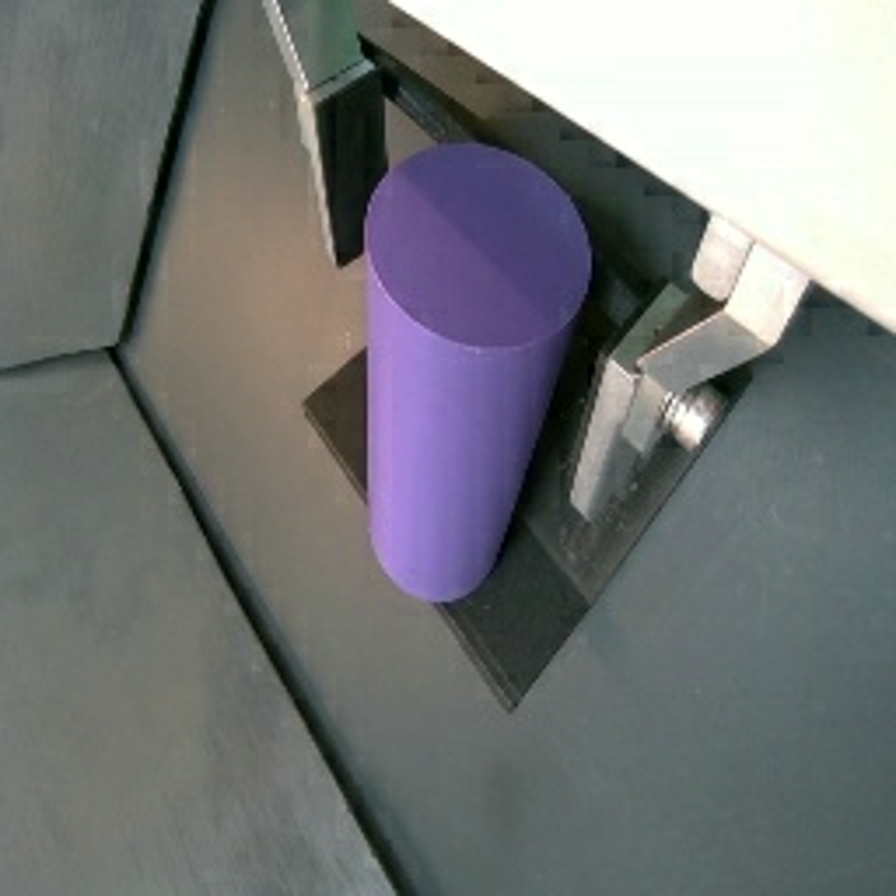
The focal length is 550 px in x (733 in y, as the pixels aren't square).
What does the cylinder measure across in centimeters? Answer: 4.5 cm
